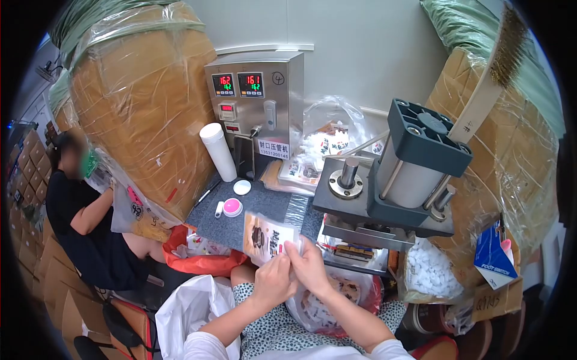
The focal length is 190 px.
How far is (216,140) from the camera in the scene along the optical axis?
479 mm

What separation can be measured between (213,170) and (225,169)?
0.329 feet

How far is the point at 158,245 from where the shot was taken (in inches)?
27.67

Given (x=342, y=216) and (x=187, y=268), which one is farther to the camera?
(x=187, y=268)

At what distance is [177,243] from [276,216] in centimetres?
47.6

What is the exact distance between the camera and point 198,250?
67.5cm

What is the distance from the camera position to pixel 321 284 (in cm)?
27.1

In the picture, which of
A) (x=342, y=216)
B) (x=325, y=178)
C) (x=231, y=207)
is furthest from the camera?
(x=231, y=207)

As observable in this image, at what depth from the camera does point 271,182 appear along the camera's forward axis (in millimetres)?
605

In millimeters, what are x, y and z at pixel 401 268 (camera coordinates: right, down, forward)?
(267, 213, 348)

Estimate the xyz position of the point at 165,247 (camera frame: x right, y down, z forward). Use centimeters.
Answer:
(-48.5, 26.2, 56.8)

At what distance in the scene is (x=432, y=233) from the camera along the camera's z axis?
214mm

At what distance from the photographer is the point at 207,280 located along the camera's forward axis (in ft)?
1.587

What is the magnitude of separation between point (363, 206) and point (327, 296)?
164 millimetres

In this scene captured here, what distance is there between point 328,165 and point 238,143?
0.392 metres

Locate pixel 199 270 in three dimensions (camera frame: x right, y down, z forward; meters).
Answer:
(-0.334, 0.332, 0.568)

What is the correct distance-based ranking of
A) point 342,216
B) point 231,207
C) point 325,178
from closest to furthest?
point 342,216
point 325,178
point 231,207

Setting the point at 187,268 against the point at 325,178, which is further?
the point at 187,268

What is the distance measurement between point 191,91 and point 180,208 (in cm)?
33.6

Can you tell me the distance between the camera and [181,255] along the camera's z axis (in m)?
0.613

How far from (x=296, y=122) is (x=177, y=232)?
667mm

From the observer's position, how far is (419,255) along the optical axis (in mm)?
369
